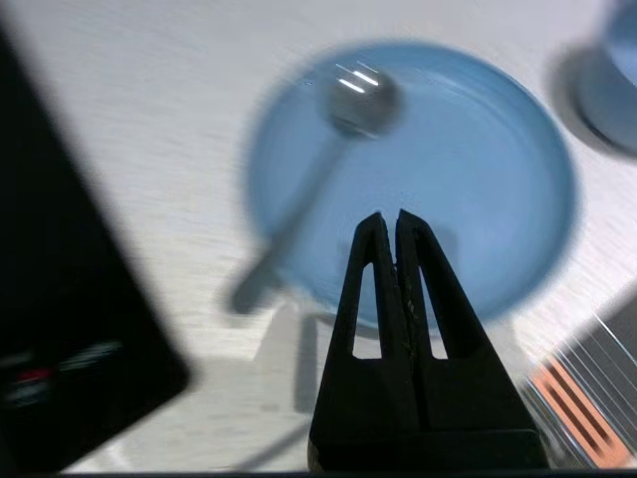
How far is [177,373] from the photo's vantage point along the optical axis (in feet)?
0.73

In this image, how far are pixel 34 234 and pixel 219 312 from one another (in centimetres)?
11.3

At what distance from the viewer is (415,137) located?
0.899 ft

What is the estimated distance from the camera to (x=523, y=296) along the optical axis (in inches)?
8.83

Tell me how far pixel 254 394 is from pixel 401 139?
17.5 cm

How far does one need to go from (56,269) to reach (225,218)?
0.303ft

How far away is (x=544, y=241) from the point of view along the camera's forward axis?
23.7 cm

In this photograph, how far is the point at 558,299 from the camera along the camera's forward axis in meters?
0.24

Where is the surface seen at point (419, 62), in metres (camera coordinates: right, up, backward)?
(0.068, 0.120, -0.288)

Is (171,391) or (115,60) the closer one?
(171,391)

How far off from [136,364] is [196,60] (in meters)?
0.20

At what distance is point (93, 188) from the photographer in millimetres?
263

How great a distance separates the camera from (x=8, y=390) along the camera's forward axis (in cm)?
21.7

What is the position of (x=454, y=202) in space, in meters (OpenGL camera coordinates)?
(0.082, 0.022, -0.254)

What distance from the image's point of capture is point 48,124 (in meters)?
0.28

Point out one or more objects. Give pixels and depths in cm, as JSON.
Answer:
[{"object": "silver metal spoon", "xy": [357, 106], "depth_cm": 28.3}, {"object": "light blue oval plastic plate", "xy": [463, 198], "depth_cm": 25.4}]
